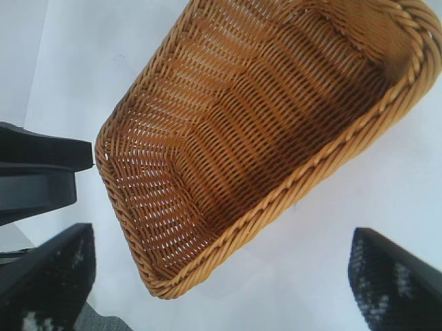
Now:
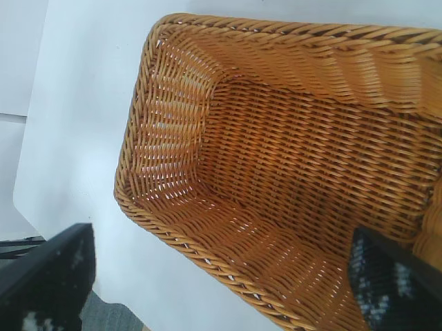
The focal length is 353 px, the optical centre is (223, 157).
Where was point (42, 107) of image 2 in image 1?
[38, 120]
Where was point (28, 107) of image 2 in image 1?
[24, 120]
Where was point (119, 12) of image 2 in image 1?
[115, 26]
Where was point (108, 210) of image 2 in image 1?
[104, 223]
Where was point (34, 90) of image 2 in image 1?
[31, 103]
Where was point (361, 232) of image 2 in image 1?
on the gripper
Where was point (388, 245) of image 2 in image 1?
on the gripper
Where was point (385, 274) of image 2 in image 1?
on the gripper
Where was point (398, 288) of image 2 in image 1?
on the gripper
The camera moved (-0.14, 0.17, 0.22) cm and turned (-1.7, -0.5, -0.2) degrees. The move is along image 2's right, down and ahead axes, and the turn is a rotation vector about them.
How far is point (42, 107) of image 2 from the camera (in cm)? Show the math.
Same point in image 1: (38, 120)
Lens distortion: small
Without the rotation = (38, 120) rotated by (1.7, 0.5, 0.2) degrees = (41, 109)
Parallax in y = 109 - 107 = 2 px, too small to triangulate
Estimated depth ≈ 60.8 cm
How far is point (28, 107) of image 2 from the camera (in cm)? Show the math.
Same point in image 1: (24, 120)
Lens distortion: small
Without the rotation = (24, 120) rotated by (1.7, 0.5, 0.2) degrees = (27, 109)
Parallax in y = 109 - 107 = 2 px, too small to triangulate
Estimated depth ≈ 64.7 cm
